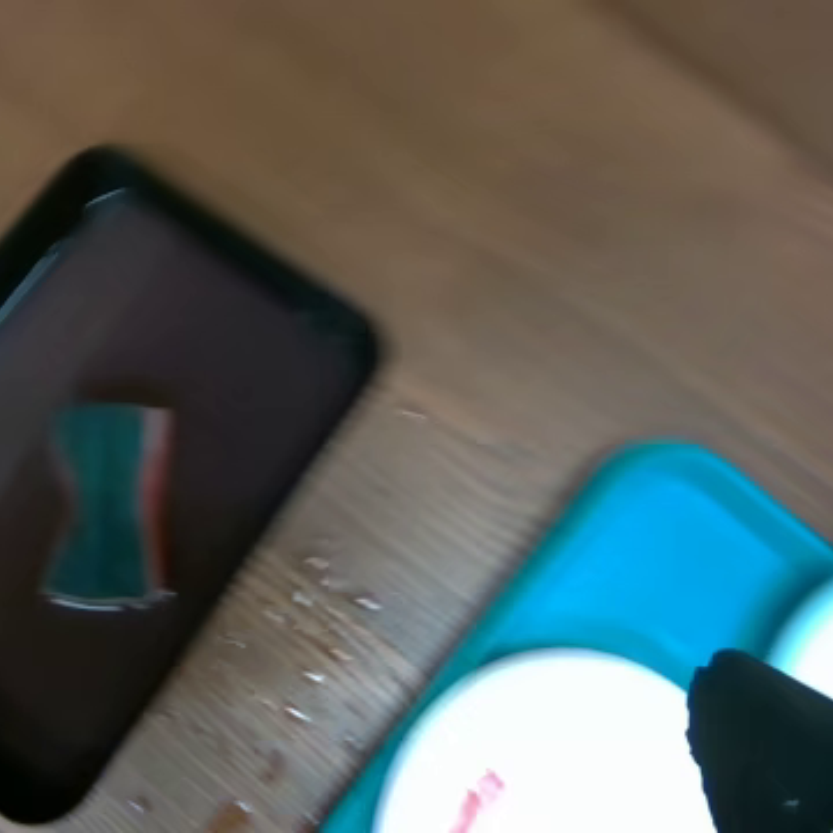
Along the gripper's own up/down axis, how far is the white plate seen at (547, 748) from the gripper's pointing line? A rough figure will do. Approximately 0.23 metres down.
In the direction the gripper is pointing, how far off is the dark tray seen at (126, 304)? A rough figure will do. 0.31 metres.
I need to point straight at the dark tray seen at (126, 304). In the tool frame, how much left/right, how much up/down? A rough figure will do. The sideways and vertical offset from the gripper's axis to the dark tray seen at (126, 304) is 0.11 metres left and 0.05 metres down.
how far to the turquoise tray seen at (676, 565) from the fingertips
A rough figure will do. Around 0.35 metres, I'd say.
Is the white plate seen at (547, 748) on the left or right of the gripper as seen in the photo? right
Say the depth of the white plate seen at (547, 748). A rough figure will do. The white plate seen at (547, 748) sits about 0.36 metres away.
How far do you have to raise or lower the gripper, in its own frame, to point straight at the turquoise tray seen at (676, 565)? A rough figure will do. In the end effector's frame, the vertical correction needed to align with the turquoise tray seen at (676, 565) is 0.17 metres down.
